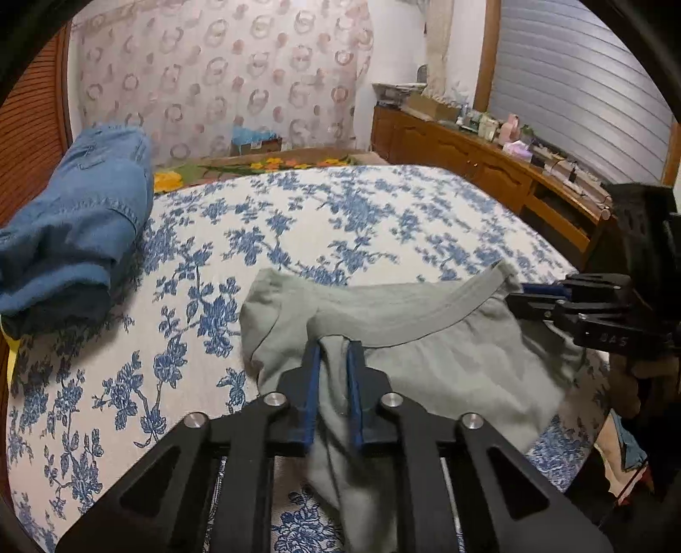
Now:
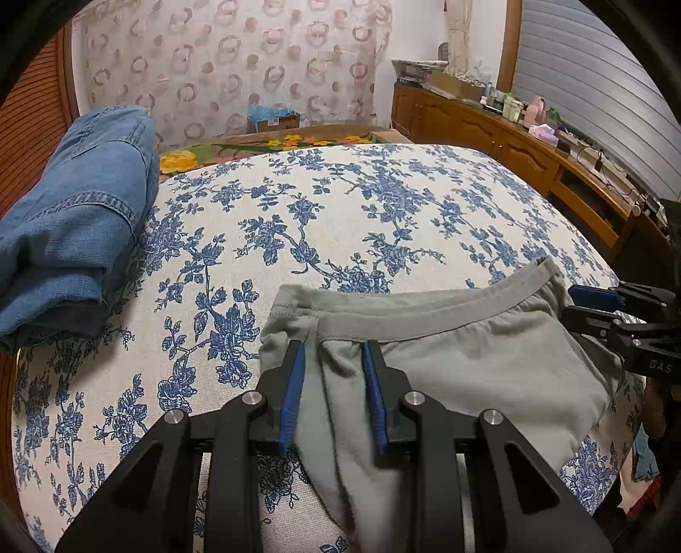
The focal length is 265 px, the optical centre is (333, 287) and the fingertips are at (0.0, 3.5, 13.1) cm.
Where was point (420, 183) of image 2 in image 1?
[383, 200]
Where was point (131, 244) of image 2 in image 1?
[132, 248]
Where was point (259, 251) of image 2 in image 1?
[241, 255]
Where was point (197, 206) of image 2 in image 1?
[188, 219]
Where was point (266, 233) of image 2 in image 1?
[247, 241]
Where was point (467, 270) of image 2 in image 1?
[419, 268]
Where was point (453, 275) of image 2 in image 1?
[405, 273]
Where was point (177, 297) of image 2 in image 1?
[172, 291]
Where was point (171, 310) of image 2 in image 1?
[167, 300]
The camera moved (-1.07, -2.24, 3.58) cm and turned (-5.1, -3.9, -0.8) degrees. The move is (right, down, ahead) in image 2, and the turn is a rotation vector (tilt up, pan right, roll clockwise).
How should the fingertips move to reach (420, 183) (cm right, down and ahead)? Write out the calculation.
In image 1: (383, 200)
Lens distortion: too large to triangulate
Estimated depth ≈ 27.2 cm
Right of the camera ≈ 9.9 cm
Down from the camera ≈ -11.7 cm
Offset = (right, down, depth) − fingertips = (9.9, -11.7, 27.2) − (0.0, 3.5, 13.1) = (9.9, -15.2, 14.1) cm
Would the fingertips close on that exact spot? no
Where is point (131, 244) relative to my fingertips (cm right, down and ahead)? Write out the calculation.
In image 1: (132, 248)
Lens distortion: too large to triangulate
Estimated depth ≈ 17.0 cm
Right of the camera ≈ -16.7 cm
Down from the camera ≈ -3.5 cm
Offset = (right, down, depth) − fingertips = (-16.7, -3.5, 17.0) − (0.0, 3.5, 13.1) = (-16.7, -7.0, 3.9) cm
Would the fingertips close on that exact spot? no
